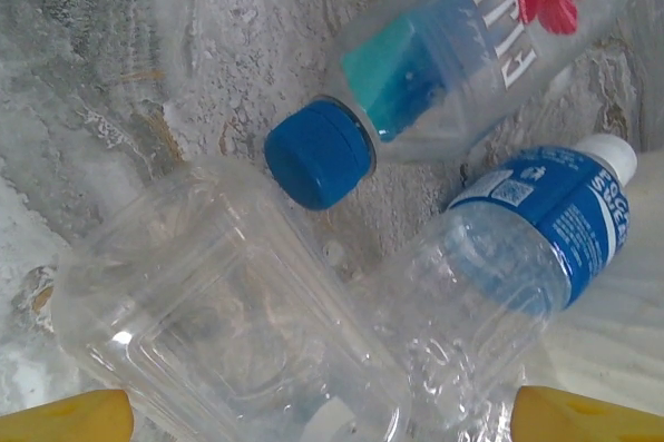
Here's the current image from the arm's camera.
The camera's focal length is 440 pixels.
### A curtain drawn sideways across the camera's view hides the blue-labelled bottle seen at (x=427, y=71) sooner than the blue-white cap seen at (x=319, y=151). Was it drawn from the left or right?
right

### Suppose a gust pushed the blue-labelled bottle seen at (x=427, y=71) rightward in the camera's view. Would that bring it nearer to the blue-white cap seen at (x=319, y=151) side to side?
no

